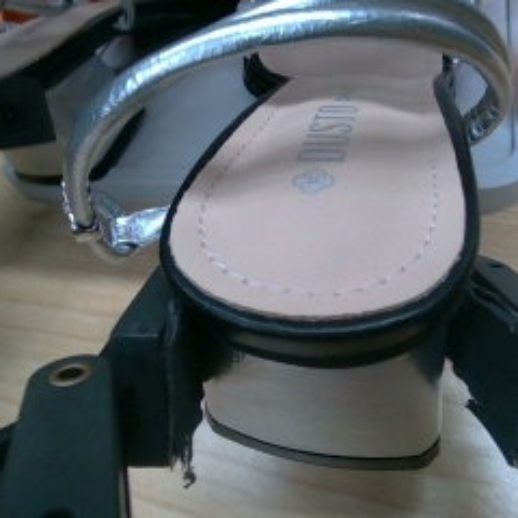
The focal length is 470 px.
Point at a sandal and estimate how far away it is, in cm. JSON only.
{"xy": [318, 225], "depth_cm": 8.2}
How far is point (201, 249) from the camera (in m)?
0.081
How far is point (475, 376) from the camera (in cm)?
8.3
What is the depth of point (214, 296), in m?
0.073
